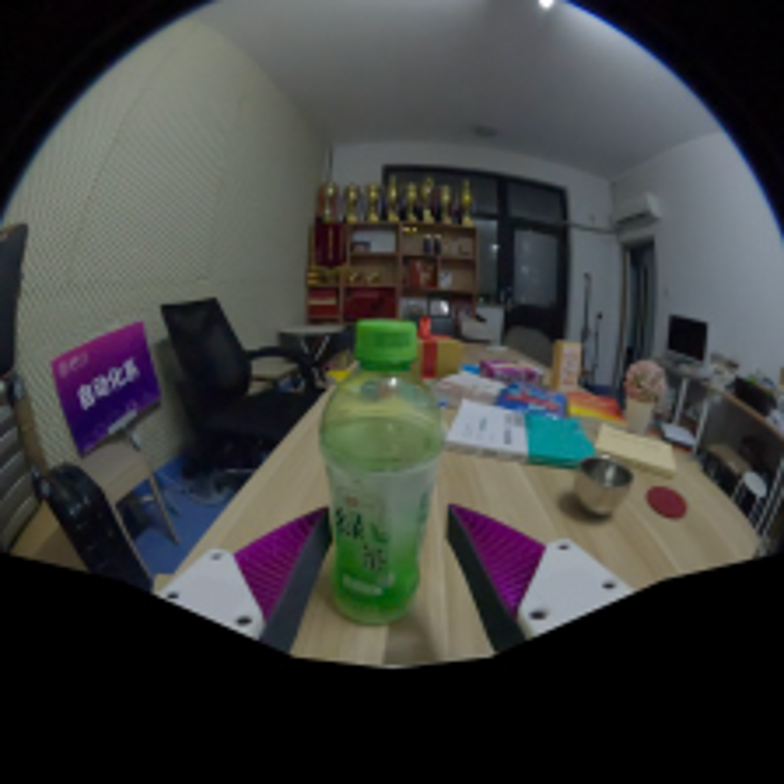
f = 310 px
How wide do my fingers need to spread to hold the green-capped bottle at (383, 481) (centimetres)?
5.5 cm
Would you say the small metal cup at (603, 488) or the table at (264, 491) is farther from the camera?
the table
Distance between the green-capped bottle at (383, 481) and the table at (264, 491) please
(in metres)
0.264 m
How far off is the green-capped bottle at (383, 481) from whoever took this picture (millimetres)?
141 mm
